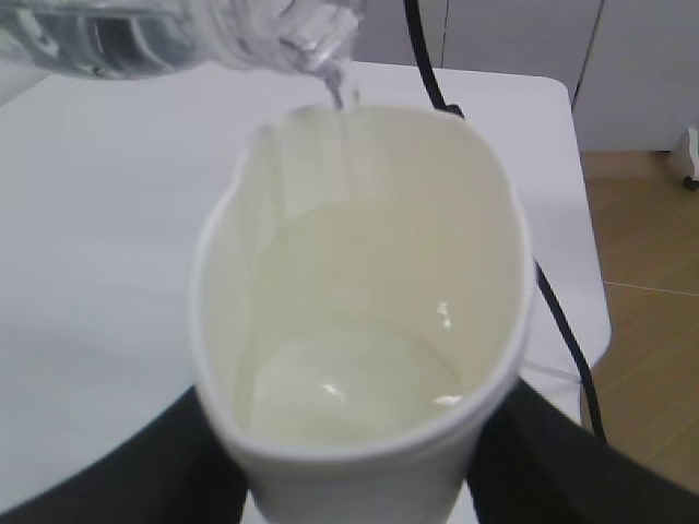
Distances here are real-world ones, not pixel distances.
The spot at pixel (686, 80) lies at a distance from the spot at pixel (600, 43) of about 0.26 meters.
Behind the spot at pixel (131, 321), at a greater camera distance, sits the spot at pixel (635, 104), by 1.19 meters.
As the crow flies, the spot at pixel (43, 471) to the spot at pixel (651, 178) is 1.72 meters.
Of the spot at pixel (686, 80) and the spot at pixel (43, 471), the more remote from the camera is the spot at pixel (686, 80).
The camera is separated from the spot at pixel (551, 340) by 0.32 meters.
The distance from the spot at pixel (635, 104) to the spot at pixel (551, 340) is 1.46 meters.
